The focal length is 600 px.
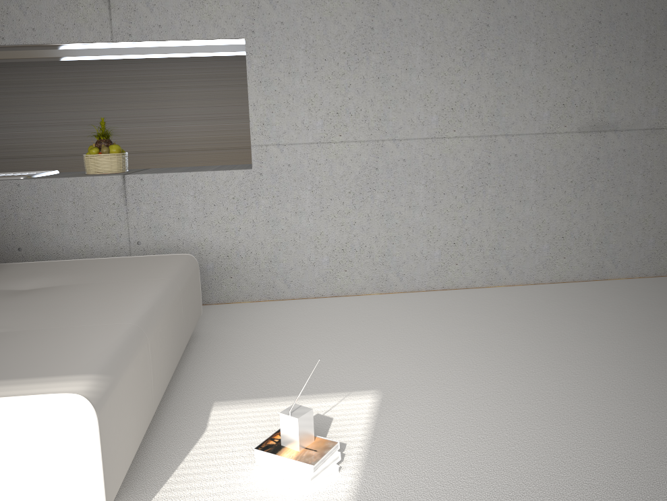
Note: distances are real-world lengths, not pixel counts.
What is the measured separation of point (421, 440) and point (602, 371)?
118 cm

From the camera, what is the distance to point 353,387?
9.91 feet

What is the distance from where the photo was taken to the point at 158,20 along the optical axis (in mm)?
4167

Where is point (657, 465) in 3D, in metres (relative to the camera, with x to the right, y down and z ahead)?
(1.19, 0.78, 2.25)

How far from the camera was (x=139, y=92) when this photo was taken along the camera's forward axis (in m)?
8.13

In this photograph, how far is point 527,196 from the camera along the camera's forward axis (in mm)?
4634

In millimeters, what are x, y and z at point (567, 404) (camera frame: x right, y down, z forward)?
(1057, 690, 2747)

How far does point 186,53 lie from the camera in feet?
15.9

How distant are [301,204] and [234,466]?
2.44 meters

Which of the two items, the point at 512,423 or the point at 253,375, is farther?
the point at 253,375

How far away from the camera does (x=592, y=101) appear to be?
453cm

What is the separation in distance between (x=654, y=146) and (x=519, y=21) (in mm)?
1469

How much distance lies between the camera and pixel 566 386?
9.59 ft

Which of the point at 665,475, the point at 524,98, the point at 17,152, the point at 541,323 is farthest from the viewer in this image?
the point at 17,152

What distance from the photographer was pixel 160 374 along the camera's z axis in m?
2.69

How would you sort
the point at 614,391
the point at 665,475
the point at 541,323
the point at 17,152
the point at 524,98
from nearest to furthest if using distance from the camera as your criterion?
the point at 665,475, the point at 614,391, the point at 541,323, the point at 524,98, the point at 17,152

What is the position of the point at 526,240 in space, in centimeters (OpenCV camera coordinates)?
(152, -8, 470)

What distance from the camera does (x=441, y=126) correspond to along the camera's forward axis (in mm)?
4474

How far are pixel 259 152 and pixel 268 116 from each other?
0.28m

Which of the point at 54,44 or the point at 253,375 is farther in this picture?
the point at 54,44

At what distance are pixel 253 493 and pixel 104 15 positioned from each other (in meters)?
3.46

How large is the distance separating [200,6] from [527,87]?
2510mm

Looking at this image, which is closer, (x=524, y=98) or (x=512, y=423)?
(x=512, y=423)
